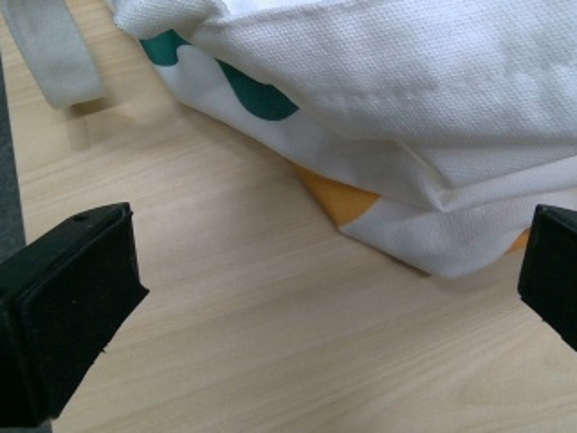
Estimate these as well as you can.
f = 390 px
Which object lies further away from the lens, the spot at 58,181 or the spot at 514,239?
the spot at 58,181

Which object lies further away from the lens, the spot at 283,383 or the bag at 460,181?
the spot at 283,383

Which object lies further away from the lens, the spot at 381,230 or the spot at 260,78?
the spot at 381,230

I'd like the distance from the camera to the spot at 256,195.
180 mm

